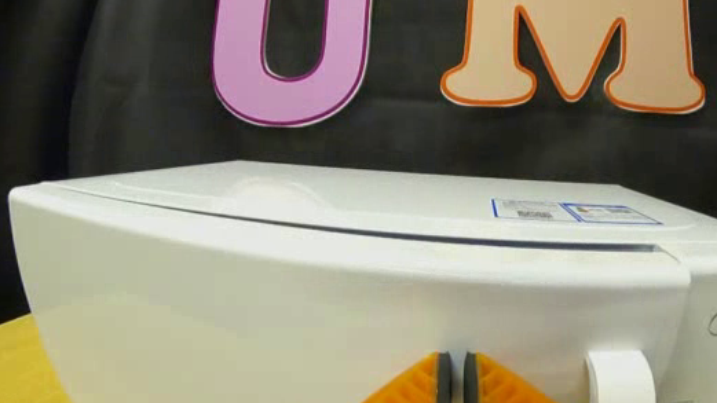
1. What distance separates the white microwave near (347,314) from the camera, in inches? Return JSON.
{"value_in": 6}
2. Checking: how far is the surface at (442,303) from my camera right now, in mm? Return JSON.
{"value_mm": 134}
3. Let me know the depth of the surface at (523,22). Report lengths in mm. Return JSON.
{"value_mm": 460}
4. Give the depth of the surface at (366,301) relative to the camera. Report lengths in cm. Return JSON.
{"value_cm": 14}
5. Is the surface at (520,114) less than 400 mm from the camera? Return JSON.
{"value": false}
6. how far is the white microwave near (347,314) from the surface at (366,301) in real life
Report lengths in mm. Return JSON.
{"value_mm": 9}
